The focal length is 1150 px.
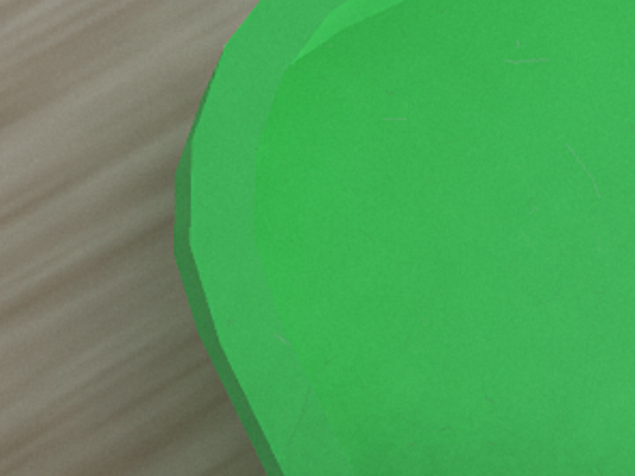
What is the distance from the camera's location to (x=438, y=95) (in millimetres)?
179

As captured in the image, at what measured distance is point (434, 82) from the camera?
179mm

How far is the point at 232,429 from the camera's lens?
0.17 meters

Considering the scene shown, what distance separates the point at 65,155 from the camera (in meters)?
0.17

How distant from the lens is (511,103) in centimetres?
18.1

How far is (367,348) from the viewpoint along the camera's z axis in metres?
0.18

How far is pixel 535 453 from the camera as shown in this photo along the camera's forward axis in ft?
0.59
